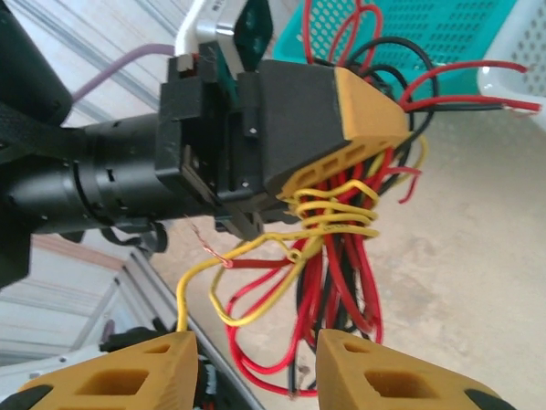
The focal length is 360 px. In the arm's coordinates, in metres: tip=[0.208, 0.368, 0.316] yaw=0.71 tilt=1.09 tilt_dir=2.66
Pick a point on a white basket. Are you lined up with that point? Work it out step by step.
White basket: pixel (522, 40)
Going straight down, the gripper lands at: (464, 391)
Error right in the image ≈ 0.122 m
Error up in the image ≈ 0.254 m
Image right, in the arm's axes = (cos(yaw), sin(yaw)) = (cos(0.71), sin(0.71)) = (0.758, 0.652)
Image up, in the arm's axes = (-sin(yaw), cos(yaw)) = (-0.652, 0.758)
Move = error right * image right + error up * image up = 0.122 * (0.758, 0.652) + 0.254 * (-0.652, 0.758) = (-0.073, 0.272) m
Target = tip + move = (0.208, 0.368) + (-0.073, 0.272) = (0.135, 0.640) m
Distance to move = sqrt((-0.073)^2 + 0.272^2) = 0.282 m
Lined up (within 0.02 m)? 0.282 >= 0.02, so no
